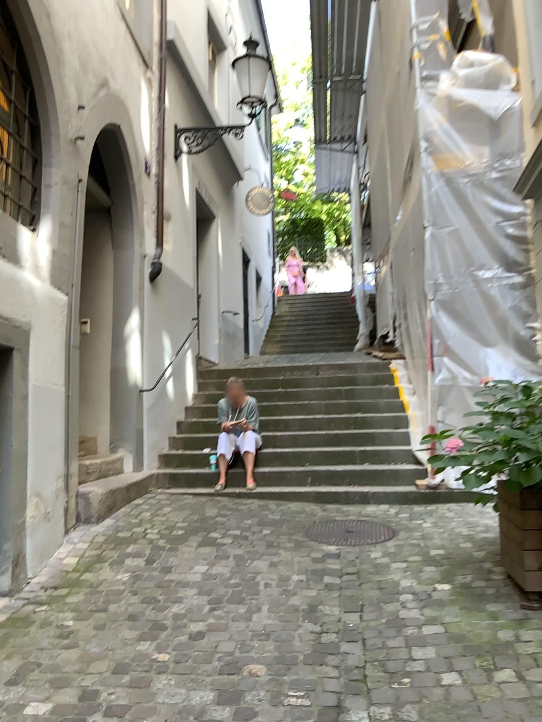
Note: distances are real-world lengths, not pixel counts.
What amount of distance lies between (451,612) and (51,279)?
319 cm

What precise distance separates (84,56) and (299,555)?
3743 millimetres

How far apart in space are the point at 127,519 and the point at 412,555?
218 centimetres

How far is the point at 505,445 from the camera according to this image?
2688mm

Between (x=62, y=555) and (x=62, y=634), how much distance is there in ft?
3.65

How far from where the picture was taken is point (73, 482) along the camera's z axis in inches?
177

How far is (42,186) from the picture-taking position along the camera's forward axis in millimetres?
4160

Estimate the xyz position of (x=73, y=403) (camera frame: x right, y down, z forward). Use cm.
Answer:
(-149, 33, 453)

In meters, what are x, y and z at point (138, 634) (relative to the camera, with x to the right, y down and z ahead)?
(-0.63, 1.30, 2.85)

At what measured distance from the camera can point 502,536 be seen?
3135mm

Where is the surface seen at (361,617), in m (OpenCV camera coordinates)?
(0.43, 1.26, 2.93)

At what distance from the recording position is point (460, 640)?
2.62m

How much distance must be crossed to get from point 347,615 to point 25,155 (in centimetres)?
353

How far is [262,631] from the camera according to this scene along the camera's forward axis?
283cm

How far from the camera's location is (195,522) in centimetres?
462

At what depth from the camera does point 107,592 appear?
11.0ft

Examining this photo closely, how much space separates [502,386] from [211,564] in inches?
80.0

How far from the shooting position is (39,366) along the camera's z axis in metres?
3.85
